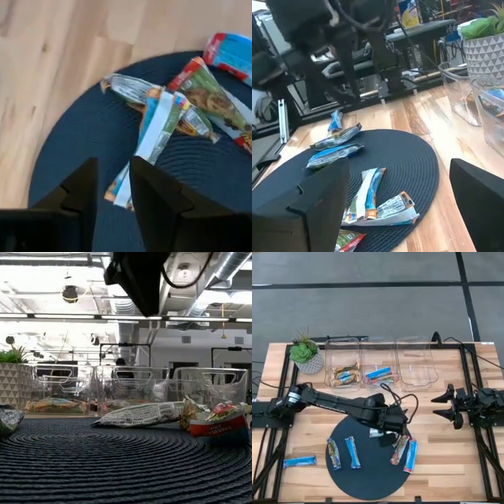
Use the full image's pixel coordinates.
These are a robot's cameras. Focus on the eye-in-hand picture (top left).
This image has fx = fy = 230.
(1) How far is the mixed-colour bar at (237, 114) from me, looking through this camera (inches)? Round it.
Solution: 9 in.
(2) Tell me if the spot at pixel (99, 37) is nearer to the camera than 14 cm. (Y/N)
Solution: N.
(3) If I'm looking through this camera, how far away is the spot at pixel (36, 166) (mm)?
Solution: 260 mm.
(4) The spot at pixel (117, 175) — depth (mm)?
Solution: 258 mm.
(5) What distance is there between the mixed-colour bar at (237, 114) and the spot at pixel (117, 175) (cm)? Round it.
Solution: 14 cm.
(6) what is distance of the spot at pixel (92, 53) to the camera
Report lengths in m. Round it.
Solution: 0.26 m.
